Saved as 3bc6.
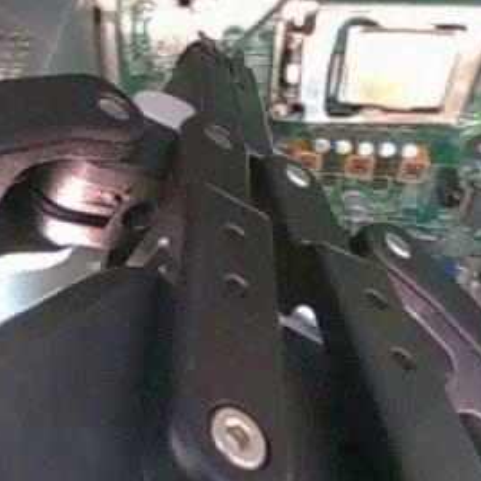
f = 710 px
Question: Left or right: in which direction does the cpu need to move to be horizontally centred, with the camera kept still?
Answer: left

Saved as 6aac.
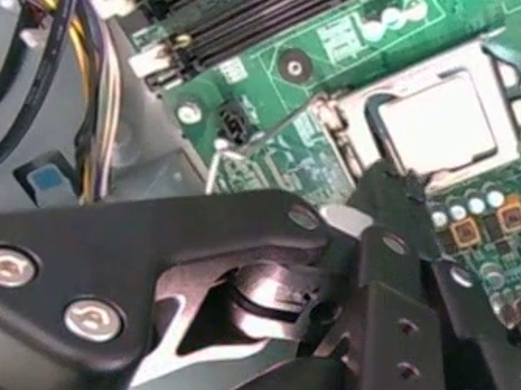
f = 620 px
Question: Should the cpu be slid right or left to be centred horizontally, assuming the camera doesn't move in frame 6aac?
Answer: left

